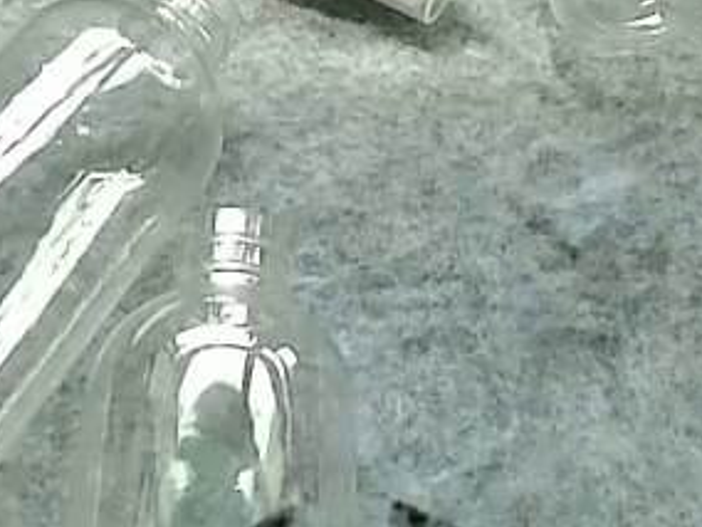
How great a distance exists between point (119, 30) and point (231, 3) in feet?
0.19

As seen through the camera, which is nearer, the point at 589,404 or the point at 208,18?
the point at 589,404

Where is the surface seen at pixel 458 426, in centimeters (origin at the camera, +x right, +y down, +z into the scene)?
(1.9, 2.9, 19.6)

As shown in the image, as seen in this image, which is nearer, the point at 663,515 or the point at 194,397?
the point at 194,397

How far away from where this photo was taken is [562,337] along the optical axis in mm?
208

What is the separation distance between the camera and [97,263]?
0.20m

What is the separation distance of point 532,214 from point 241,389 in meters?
0.08

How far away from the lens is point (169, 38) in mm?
203

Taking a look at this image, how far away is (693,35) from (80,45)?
13.8 cm

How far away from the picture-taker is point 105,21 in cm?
19.6

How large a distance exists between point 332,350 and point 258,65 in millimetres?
71

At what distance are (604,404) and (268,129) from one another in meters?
0.09

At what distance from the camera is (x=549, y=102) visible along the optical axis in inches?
9.47

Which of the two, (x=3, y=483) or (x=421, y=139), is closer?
(x=3, y=483)

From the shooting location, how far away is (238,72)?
0.787ft

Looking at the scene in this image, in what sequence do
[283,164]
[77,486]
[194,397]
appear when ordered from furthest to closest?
[283,164], [77,486], [194,397]

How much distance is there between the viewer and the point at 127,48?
0.20m

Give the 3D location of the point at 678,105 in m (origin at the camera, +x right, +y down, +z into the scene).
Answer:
(0.070, -0.034, 0.243)

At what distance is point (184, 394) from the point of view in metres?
0.16

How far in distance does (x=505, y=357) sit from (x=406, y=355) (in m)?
0.02

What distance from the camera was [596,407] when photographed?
200 mm

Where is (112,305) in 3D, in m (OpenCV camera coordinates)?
(-0.043, 0.008, 0.201)

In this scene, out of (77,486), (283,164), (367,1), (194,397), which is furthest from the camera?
(367,1)
